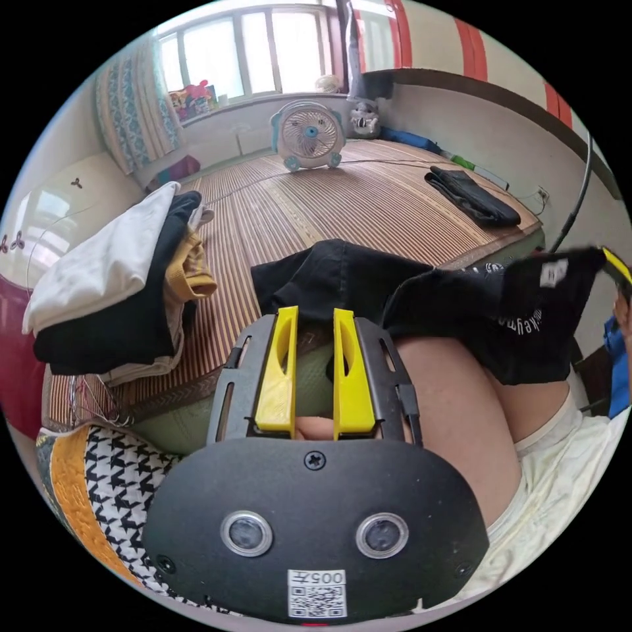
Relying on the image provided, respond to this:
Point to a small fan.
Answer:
(309,133)

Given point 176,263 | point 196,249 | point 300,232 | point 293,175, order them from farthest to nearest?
1. point 293,175
2. point 300,232
3. point 196,249
4. point 176,263

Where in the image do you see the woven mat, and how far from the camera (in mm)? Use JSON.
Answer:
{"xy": [329, 210], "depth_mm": 483}

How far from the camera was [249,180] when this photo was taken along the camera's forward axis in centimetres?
72.3

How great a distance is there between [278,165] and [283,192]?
48.6cm

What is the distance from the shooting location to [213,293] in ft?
1.163

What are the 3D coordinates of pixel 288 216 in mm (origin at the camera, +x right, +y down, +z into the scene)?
(-85, -288, 474)

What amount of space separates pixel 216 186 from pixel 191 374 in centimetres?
101.0

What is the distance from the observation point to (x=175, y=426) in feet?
0.759

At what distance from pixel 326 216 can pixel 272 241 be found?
0.555 feet

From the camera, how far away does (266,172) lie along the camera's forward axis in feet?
2.459

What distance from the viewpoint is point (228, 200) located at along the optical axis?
1.987ft

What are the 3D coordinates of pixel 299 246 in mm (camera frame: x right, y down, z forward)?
(-43, -166, 405)

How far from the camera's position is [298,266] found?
1.082 ft

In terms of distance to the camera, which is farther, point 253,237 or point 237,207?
point 237,207

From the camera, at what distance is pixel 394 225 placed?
0.435 m

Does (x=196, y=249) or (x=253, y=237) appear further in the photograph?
(x=253, y=237)

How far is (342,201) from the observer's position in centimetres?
50.8

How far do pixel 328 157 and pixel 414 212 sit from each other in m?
0.522

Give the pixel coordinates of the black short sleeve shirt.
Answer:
[368, 284]
